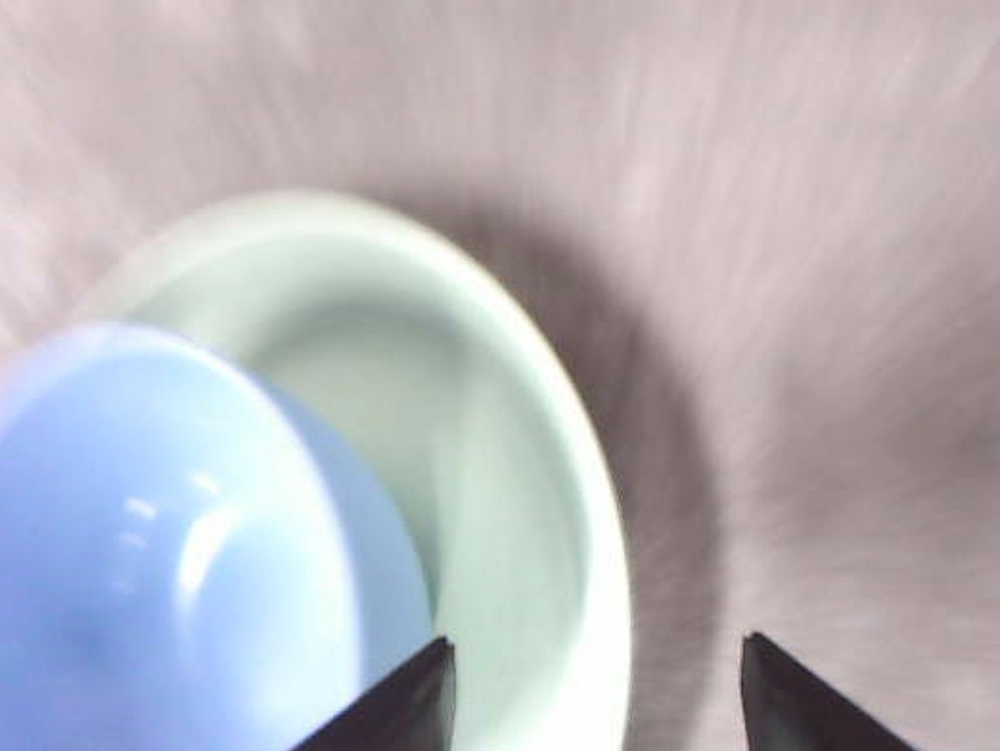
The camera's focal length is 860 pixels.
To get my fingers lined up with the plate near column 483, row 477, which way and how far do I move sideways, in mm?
27 left
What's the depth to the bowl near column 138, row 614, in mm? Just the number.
234
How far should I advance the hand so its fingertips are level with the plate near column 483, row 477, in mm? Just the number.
87
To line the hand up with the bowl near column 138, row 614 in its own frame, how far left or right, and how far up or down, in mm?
123 left; 52 down
